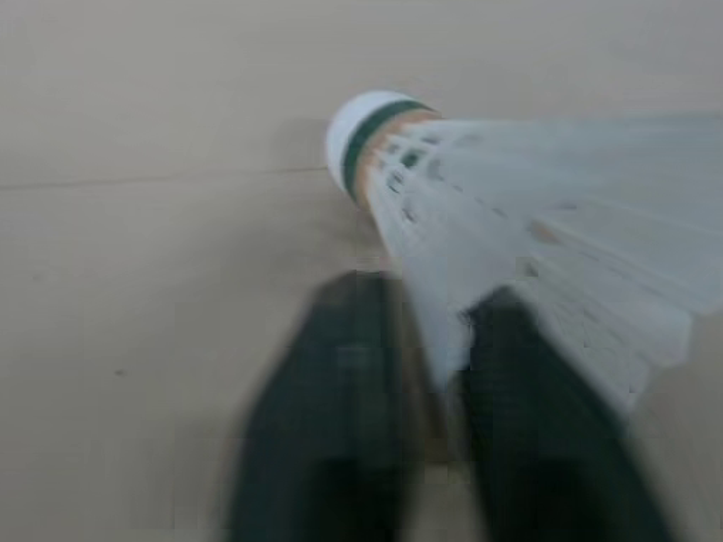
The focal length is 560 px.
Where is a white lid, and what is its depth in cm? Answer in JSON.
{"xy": [364, 105], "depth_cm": 11.6}
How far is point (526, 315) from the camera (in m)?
0.078
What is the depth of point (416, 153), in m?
0.101
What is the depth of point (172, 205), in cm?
11.7
